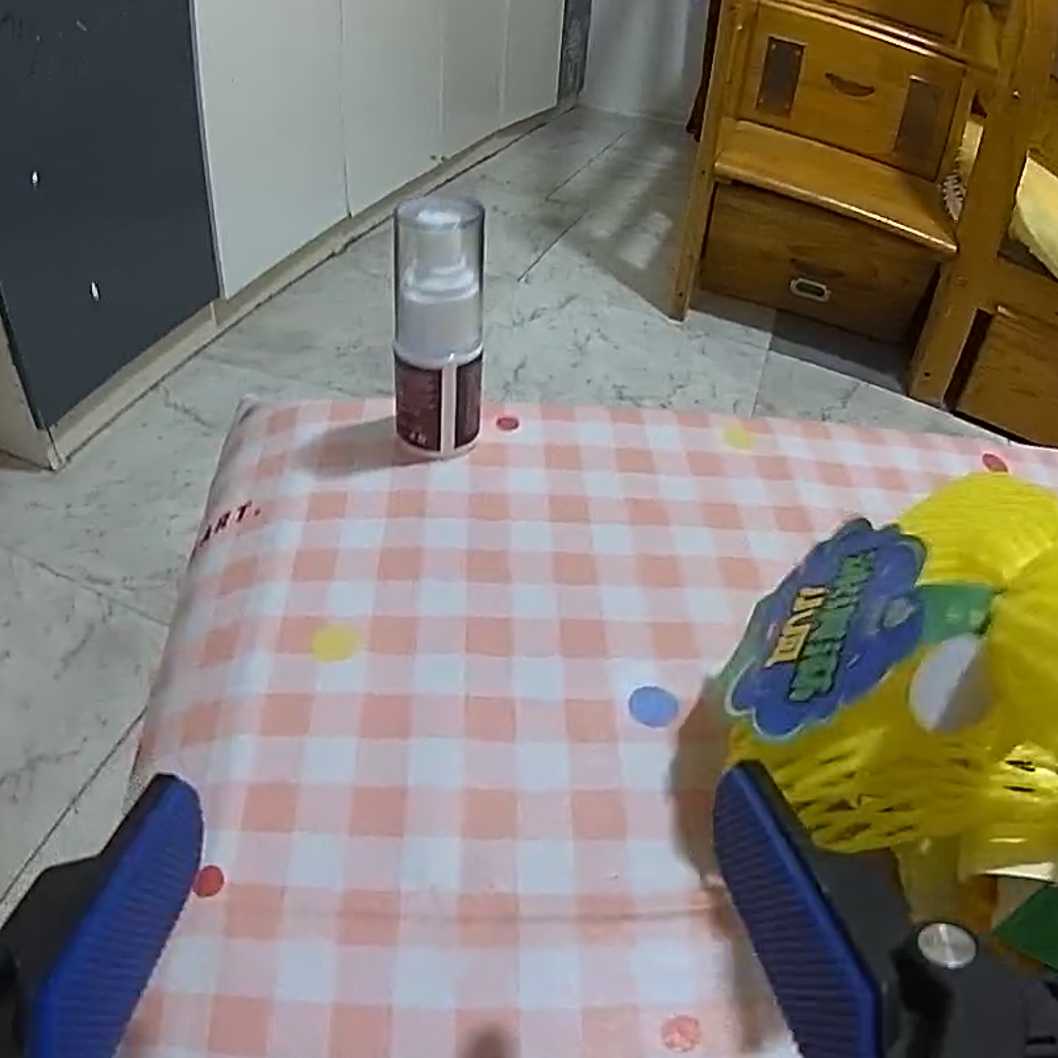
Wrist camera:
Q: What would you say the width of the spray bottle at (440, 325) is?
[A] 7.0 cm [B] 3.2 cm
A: B
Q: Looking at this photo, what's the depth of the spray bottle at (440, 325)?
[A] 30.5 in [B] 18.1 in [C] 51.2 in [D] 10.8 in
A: D
